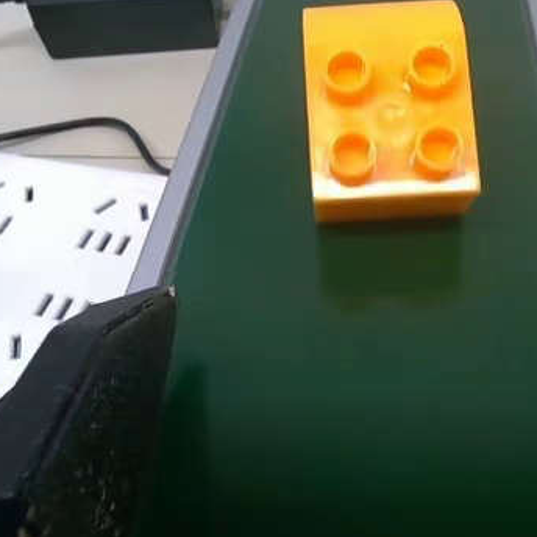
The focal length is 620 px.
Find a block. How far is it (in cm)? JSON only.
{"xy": [391, 110], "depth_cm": 11.6}
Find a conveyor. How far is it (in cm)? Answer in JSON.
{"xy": [387, 386], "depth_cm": 10.5}
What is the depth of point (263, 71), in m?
0.166
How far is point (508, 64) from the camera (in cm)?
16.3
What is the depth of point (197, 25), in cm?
30.2
